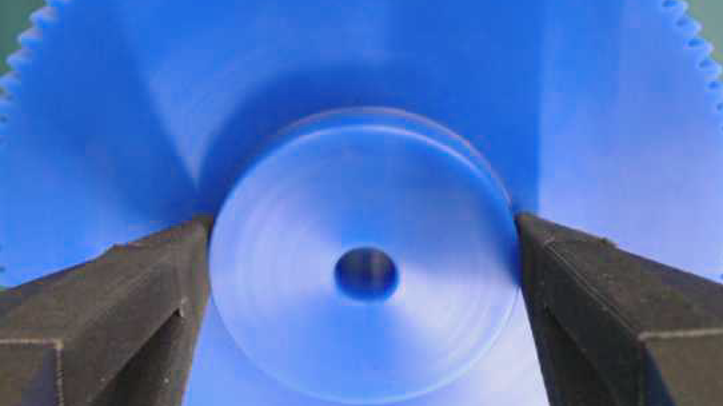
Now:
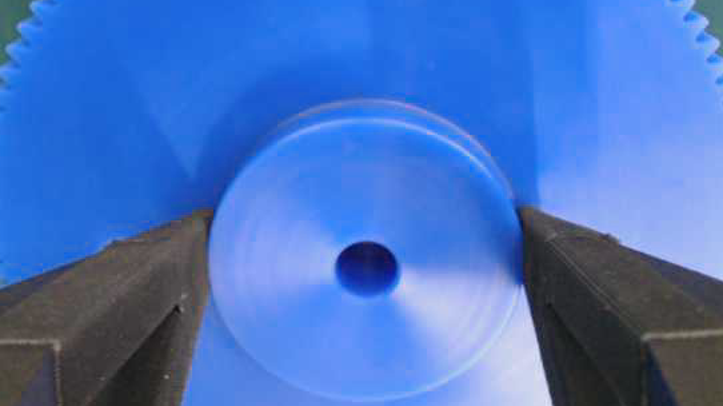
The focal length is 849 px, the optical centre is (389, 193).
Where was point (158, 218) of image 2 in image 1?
moved
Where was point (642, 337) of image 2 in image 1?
on the gripper
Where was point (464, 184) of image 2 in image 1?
moved
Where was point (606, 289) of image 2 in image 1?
on the gripper
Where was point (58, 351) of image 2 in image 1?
on the gripper
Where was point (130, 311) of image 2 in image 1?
on the gripper
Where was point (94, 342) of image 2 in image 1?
on the gripper
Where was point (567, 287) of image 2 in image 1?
on the gripper
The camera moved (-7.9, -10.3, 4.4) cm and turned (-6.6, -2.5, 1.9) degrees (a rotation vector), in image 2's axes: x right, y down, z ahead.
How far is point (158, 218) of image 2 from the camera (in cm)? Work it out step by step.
Match in image 1: it moved, so can't triangulate
Depth by eye ≈ 17.6 cm
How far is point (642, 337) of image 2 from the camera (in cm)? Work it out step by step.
Match in image 1: it moves with the camera, so can't triangulate
Depth by eye ≈ 9.8 cm
